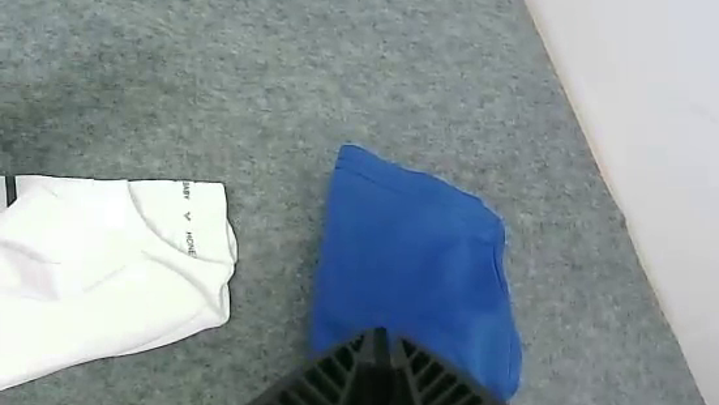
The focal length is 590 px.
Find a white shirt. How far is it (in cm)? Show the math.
Position in the image: (118, 268)
Edge pixels: (118, 180), (118, 354)
Size in the image = 354 - 180 = 174 px
True size ≈ 10.6 cm
Distance = focal length × true size / size in the image = 590 × 10.6 / 174 = 35.9 cm
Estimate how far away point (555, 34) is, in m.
0.613
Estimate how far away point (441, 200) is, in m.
0.442
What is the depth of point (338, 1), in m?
0.513
